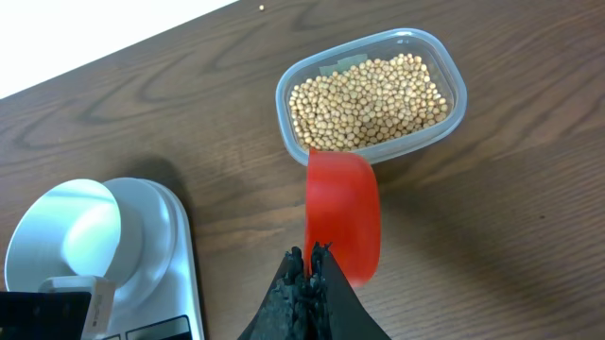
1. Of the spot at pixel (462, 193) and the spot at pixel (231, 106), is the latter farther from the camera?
yes
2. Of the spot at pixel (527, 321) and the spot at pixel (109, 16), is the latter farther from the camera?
yes
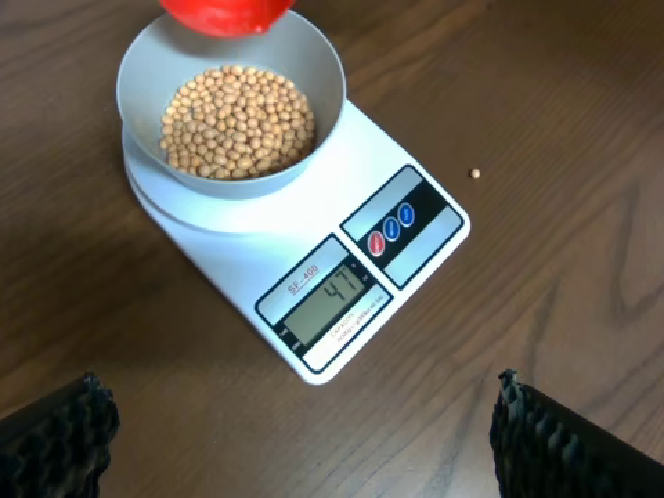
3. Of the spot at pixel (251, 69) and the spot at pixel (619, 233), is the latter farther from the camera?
yes
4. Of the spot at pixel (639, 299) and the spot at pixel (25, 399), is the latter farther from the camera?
no
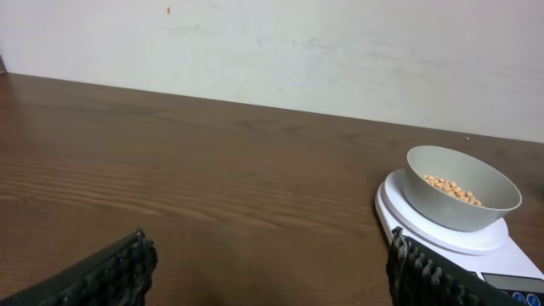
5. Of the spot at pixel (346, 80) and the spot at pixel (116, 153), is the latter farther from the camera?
no
